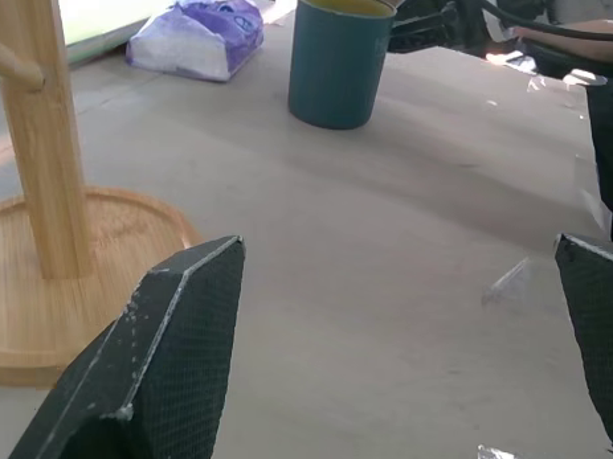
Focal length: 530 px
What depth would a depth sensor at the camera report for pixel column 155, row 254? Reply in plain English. 10.4 inches from the camera.
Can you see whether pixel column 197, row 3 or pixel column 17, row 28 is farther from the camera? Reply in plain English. Pixel column 197, row 3 lies farther out.
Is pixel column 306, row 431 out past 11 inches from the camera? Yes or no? no
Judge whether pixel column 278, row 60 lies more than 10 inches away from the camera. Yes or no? yes
